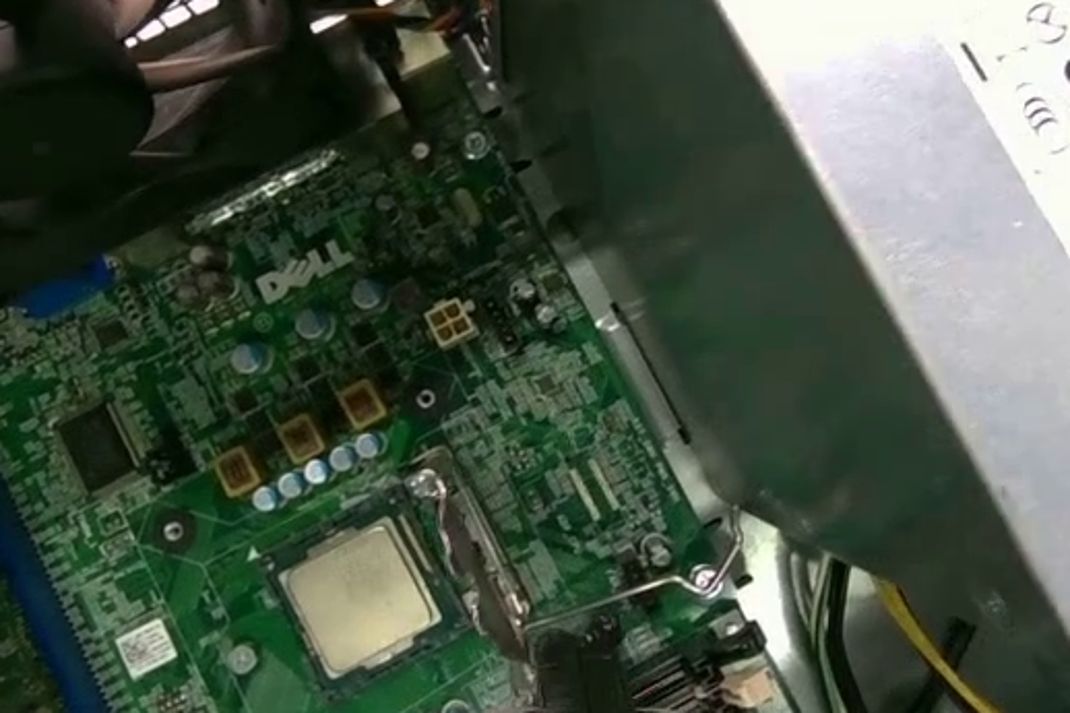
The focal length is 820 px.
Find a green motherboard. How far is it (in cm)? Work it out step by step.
Pixel: (242, 441)
Edge pixels: (64, 606), (593, 324)
Span in the image = √((593 - 64)² + (606 - 324)²) = 599 px
Actual span ≈ 15.8 cm
Distance from the camera = focal length · actual span / span in the image = 820 · 15.8 / 599 = 21.6 cm
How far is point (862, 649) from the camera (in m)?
0.23
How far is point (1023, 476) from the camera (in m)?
0.08
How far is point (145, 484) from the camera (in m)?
0.22
